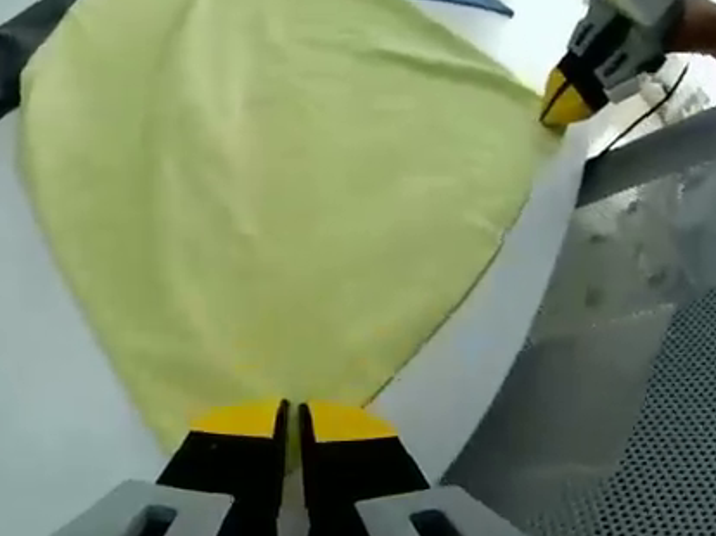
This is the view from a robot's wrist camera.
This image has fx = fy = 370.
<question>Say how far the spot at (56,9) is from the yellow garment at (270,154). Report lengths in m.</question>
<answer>0.253 metres</answer>
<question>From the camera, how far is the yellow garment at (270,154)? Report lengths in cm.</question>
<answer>16.6 centimetres</answer>
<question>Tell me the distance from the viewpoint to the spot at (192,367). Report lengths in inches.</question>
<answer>4.7 inches</answer>
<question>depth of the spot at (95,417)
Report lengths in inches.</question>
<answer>3.9 inches</answer>
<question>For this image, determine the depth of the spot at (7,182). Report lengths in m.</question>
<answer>0.115 metres</answer>
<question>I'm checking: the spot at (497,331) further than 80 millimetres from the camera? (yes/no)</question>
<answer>Yes</answer>
